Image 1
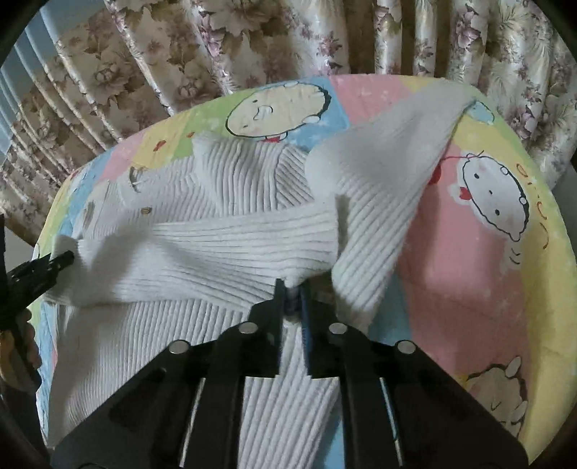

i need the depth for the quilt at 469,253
~128 mm

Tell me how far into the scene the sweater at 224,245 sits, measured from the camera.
~155 mm

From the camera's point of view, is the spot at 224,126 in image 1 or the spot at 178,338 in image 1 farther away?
the spot at 224,126 in image 1

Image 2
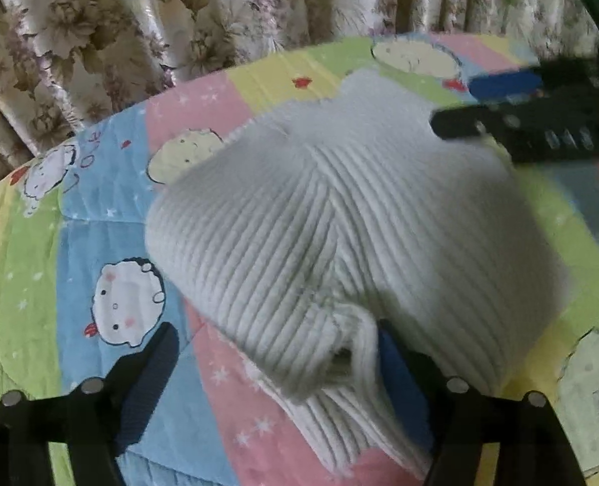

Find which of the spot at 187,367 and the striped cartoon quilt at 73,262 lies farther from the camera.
the striped cartoon quilt at 73,262

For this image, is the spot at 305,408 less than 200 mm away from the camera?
yes

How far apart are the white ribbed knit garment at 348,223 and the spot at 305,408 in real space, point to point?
~95 mm

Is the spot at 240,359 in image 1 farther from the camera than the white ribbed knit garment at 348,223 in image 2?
no

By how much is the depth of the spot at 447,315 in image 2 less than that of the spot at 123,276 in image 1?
56 mm

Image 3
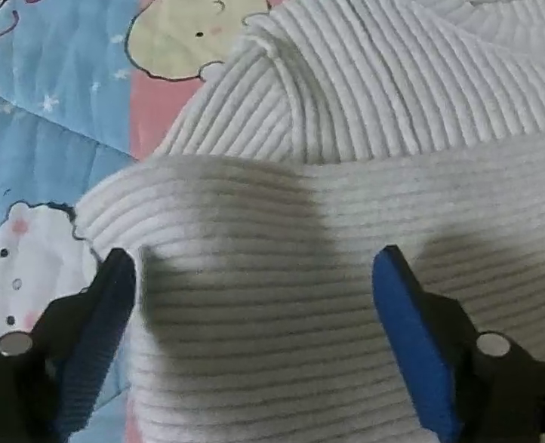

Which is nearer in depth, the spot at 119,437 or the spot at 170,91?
the spot at 119,437

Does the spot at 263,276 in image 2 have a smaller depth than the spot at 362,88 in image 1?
yes

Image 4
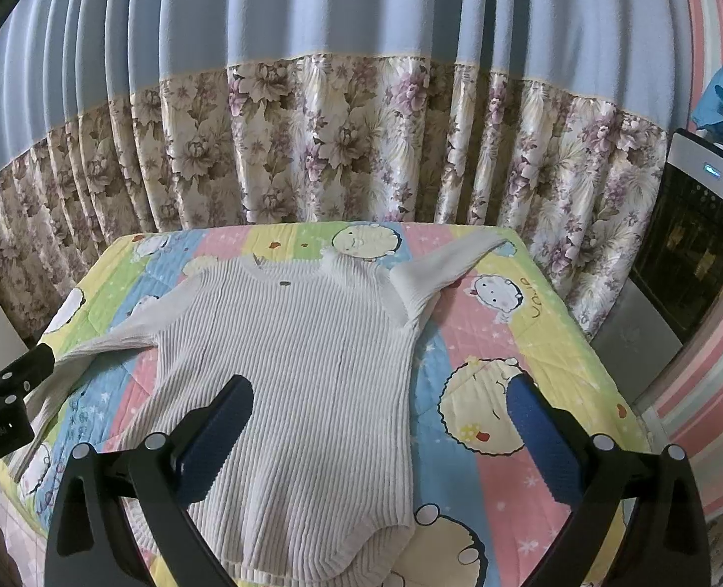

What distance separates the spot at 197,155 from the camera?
~738 mm

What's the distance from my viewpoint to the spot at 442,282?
~488 mm

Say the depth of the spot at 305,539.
~210 mm

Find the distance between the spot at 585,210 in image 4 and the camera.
~647 mm

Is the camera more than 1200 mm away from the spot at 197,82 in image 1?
no

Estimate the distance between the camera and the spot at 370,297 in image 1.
~105 mm

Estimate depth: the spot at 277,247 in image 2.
~121 mm

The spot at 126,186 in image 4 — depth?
~746 mm

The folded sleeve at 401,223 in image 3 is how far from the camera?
~152 mm

